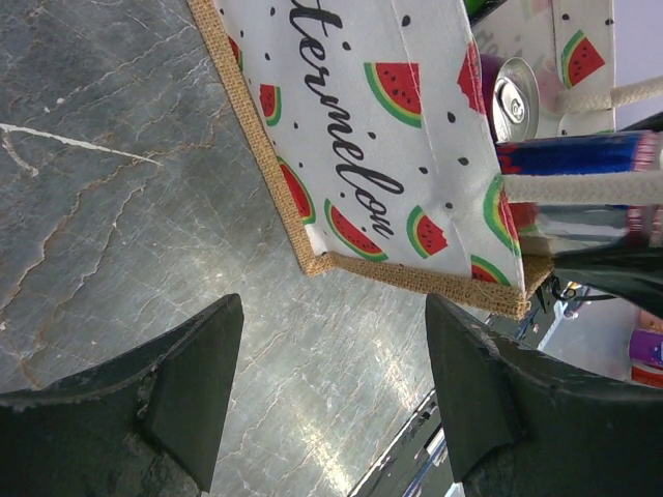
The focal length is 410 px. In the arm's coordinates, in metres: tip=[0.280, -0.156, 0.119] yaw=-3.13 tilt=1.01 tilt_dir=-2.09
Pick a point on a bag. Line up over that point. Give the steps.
Bag: pixel (365, 90)
Going straight down, the gripper lands at: (212, 271)
Offset right in the picture ≈ 0.024 m
Offset up in the picture ≈ 0.083 m
Picture right, in the arm's axes = (cos(yaw), sin(yaw)) = (cos(-3.13), sin(-3.13)) = (-1.000, -0.012)
Picture up, in the arm's axes = (-sin(yaw), cos(yaw)) = (0.012, -1.000)
Move = offset right × picture right + offset up × picture up = 0.024 × (-1.000, -0.012) + 0.083 × (0.012, -1.000) = (-0.023, -0.083) m
Target = tip + move = (0.280, -0.156) + (-0.023, -0.083) = (0.257, -0.239) m
Distance to move = √((-0.023)² + (-0.083)²) = 0.086 m
Already lined up (within 0.02 m)? 0.086 ≥ 0.02, so no
